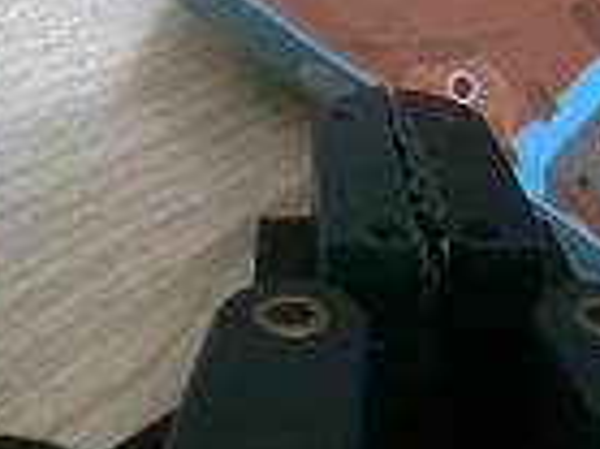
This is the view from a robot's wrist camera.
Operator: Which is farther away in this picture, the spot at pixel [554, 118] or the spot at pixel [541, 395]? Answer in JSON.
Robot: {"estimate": "spot at pixel [554, 118]"}
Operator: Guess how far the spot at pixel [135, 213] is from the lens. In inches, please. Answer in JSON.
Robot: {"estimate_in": 4.5}
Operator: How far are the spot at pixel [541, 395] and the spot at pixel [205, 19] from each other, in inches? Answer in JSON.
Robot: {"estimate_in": 2.4}
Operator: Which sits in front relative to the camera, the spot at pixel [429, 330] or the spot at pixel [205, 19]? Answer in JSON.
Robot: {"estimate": "spot at pixel [429, 330]"}
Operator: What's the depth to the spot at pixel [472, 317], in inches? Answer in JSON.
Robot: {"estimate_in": 3.2}
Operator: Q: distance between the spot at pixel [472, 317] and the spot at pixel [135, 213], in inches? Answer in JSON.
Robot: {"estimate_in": 1.9}
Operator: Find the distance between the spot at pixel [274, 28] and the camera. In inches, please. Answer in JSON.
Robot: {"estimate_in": 3.6}
